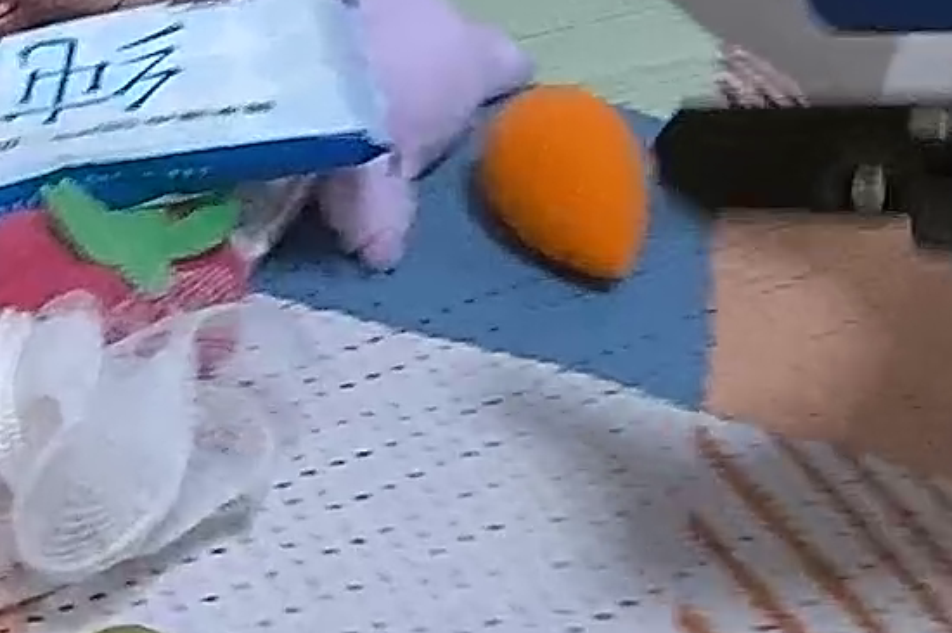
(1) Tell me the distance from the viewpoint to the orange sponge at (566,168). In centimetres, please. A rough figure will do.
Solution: approx. 31 cm
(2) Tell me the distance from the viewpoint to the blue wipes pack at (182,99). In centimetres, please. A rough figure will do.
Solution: approx. 28 cm
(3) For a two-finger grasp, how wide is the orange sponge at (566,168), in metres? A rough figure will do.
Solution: approx. 0.05 m
